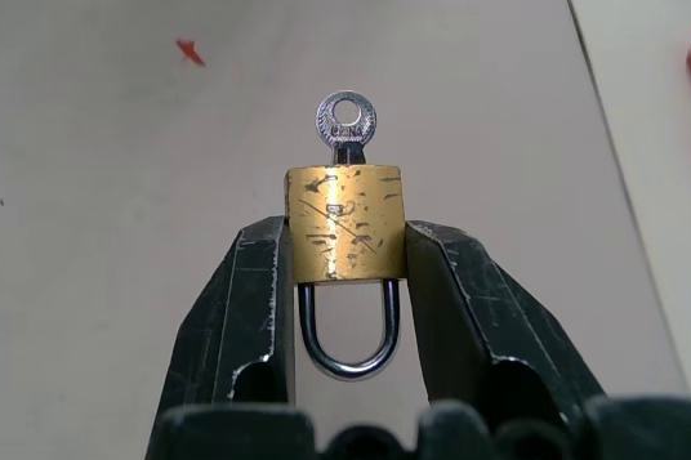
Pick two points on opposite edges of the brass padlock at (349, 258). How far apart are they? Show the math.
Physical size ≈ 6.4 cm
Opposite edges: (334, 94), (361, 377)
Size in the image = √((361 - 334)² + (377 - 94)²) = 284 px
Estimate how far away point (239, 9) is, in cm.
22.5
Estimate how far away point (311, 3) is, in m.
0.238
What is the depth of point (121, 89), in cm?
19.6
